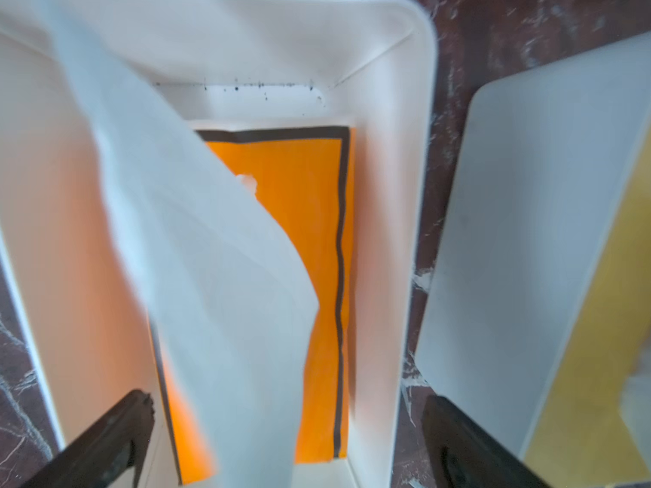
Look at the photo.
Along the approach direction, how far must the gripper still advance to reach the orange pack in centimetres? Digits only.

4.7

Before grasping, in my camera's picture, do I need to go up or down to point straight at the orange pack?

up

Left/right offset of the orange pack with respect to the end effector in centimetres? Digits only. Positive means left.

-0.3

